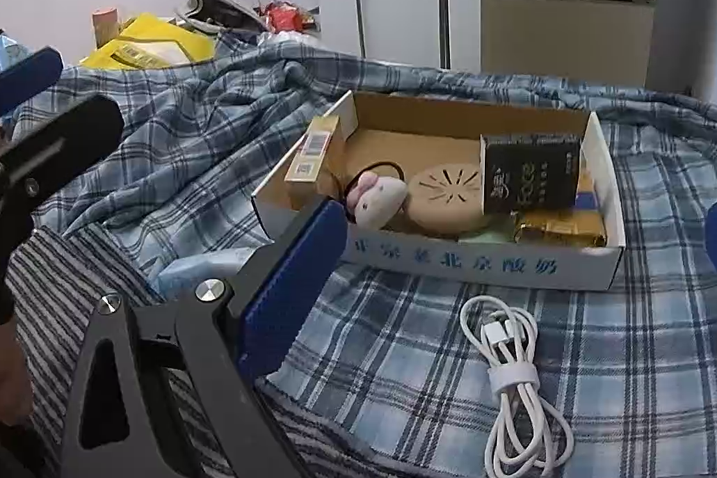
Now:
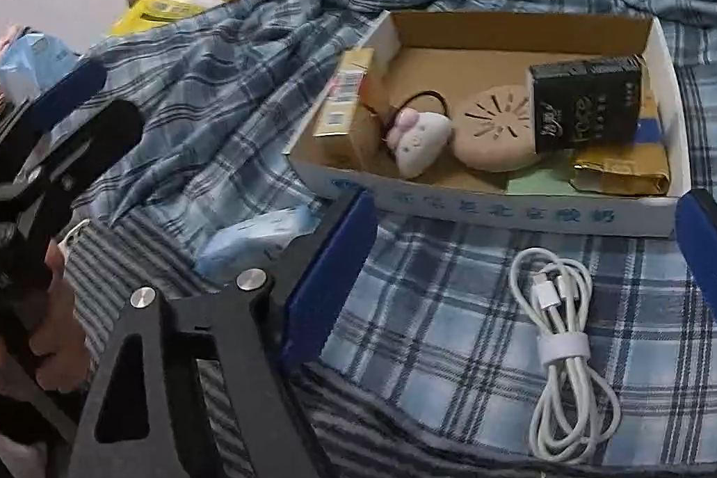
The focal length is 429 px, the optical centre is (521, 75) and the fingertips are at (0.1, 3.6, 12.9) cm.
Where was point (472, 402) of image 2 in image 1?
[426, 431]
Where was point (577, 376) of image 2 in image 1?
[530, 399]
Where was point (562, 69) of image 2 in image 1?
[510, 138]
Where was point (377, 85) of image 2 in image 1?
[339, 151]
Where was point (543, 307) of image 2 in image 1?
[492, 343]
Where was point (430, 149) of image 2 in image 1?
[386, 207]
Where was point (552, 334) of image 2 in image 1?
[503, 364]
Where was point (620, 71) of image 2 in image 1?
[562, 142]
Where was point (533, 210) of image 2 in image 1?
[481, 260]
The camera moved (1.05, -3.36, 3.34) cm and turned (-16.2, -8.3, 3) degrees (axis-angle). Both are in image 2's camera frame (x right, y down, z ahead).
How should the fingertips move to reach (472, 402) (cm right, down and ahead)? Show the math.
In image 1: (426, 431)
Lens distortion: too large to triangulate
Depth ≈ 15.8 cm
Right of the camera ≈ -2.3 cm
Down from the camera ≈ 15.4 cm
Offset = (right, down, depth) - fingertips = (-2.3, 15.4, 15.8) - (0.1, 3.6, 12.9) = (-2.4, 11.8, 2.9) cm
Would closing now pinch that exact spot? no
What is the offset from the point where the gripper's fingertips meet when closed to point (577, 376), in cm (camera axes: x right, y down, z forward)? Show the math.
In image 1: (530, 399)
Lens distortion: large, but it mostly cancels out here
Corrected for the turn = (530, 399) rotated by (16.2, 8.3, -3) degrees = (599, 239)
Parallax in y = 239 - 376 = -137 px
Pixels from centre = 239 - 75 = 164 px
Depth = (focal length * move down - pixels from centre * move ahead) / parallax = (429 * (-3.36) - 164 * 3.34) / (-137) = (-1441.44 - 547.76) / (-137) = -1989.2 / (-137) = 14.5 cm
Right of the camera ≈ 2.3 cm
Down from the camera ≈ 12.5 cm
Offset = (right, down, depth) - fingertips = (2.3, 12.5, 14.5) - (0.1, 3.6, 12.9) = (2.2, 8.9, 1.6) cm
Would closing now pinch that exact spot? no
